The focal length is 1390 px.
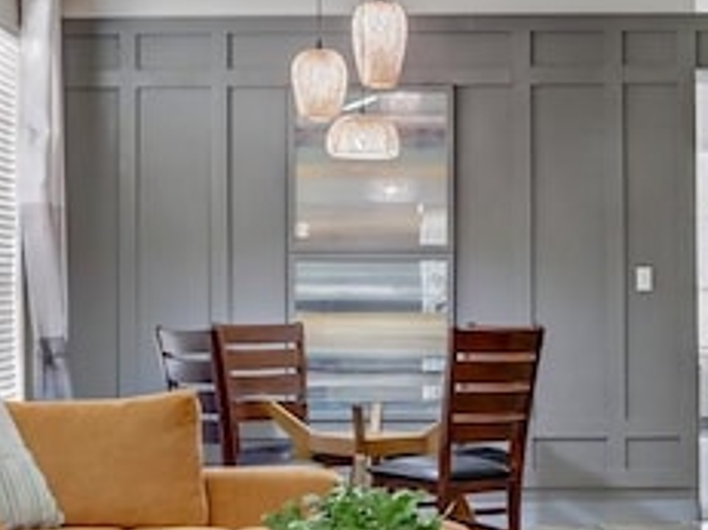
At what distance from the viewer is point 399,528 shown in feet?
9.60

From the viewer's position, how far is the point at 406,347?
7.03 metres

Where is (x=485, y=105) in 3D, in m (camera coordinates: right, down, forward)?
(0.68, -0.81, 7.09)

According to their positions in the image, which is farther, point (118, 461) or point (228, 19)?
point (228, 19)

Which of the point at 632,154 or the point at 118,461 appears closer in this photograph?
the point at 118,461

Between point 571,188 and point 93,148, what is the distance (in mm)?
2443

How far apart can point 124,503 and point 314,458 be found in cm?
120

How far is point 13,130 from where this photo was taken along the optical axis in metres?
6.66

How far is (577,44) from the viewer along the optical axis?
7.05 metres

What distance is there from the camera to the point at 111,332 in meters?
7.18

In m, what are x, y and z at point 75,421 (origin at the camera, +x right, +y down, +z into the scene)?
(-0.88, 0.50, 4.50)

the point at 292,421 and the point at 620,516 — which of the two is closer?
the point at 292,421

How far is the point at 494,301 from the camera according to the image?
703 cm

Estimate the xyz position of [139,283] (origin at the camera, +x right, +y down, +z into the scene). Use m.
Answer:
(-1.08, 0.10, 7.17)

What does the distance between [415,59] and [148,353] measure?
6.62 ft

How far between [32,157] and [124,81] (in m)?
0.77

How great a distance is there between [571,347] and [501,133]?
1.15 m

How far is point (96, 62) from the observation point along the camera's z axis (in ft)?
23.6

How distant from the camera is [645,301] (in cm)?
698

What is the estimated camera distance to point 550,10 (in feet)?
23.2

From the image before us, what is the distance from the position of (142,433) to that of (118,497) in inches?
8.5
